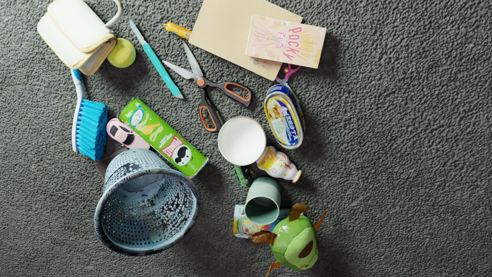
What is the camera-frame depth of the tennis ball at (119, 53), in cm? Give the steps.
Edge pixels: (129, 41), (114, 66)
Actual size across the line of sight ≈ 6.6 cm
Apparent size = √((129 − 114)² + (66 − 41)²) = 29 px
Focal length ≈ 350 px
Distance = focal length × actual size / apparent size = 350 × 6.6 / 29 = 79.7 cm
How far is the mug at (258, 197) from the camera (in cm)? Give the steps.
Edge pixels: (261, 176), (261, 224)
Actual size across the line of sight ≈ 12.0 cm
Apparent size = 224 − 176 = 48 px
Distance = focal length × actual size / apparent size = 350 × 12.0 / 48 = 87.5 cm
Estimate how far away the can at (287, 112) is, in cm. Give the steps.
Edge pixels: (275, 84), (296, 148)
Actual size across the line of sight ≈ 15.4 cm
Apparent size = √((296 − 275)² + (148 − 84)²) = 67 px
Distance = focal length × actual size / apparent size = 350 × 15.4 / 67 = 80.4 cm
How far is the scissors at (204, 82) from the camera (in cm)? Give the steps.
Edge pixels: (162, 61), (220, 129)
Actual size across the line of sight ≈ 21.0 cm
Apparent size = √((220 − 162)² + (129 − 61)²) = 89 px
Distance = focal length × actual size / apparent size = 350 × 21.0 / 89 = 82.6 cm
